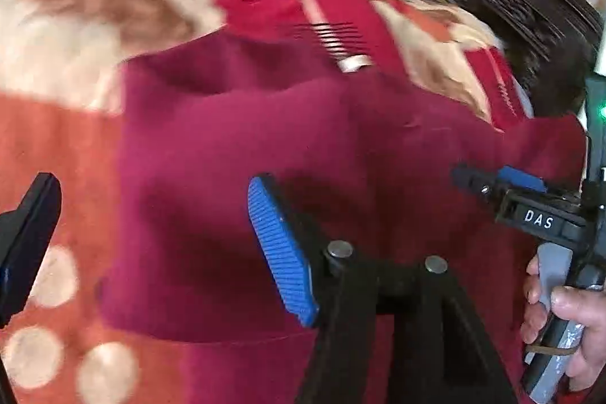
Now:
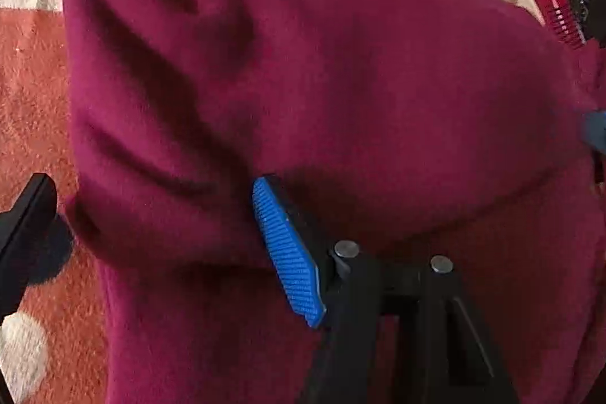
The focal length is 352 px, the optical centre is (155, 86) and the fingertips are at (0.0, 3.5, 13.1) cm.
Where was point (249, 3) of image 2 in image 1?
[255, 117]
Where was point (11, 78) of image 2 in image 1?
[80, 170]
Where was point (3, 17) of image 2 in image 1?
[71, 118]
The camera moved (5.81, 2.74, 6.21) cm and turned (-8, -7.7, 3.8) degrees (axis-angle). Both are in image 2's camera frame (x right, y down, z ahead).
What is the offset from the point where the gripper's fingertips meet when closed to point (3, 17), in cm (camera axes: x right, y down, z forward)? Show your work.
Same point in image 1: (71, 118)
Lens distortion: too large to triangulate
Estimated depth ≈ 18.2 cm
Right of the camera ≈ -8.6 cm
Down from the camera ≈ -3.9 cm
From the fingertips = (right, down, depth) − fingertips = (-8.6, -3.9, 18.2) − (0.0, 3.5, 13.1) = (-8.6, -7.4, 5.1) cm
Between the fingers? no
